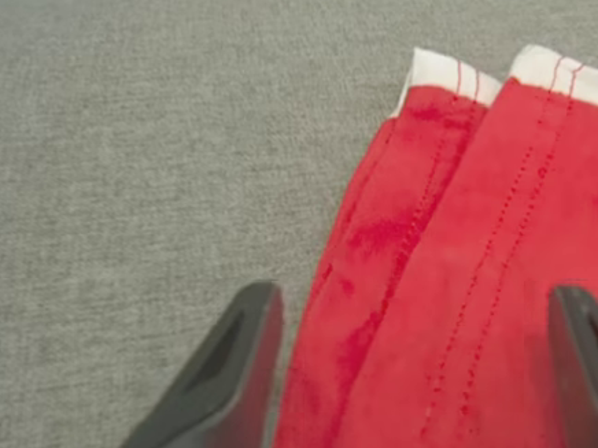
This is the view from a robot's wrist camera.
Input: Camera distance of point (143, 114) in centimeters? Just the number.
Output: 17.6
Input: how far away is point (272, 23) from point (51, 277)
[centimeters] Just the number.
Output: 10.4
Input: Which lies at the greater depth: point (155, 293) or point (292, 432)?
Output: point (155, 293)
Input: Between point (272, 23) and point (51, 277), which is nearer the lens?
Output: point (51, 277)
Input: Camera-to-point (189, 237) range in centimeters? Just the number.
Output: 14.7
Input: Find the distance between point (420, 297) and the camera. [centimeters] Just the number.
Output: 12.2
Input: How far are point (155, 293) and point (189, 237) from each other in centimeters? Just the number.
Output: 1.5
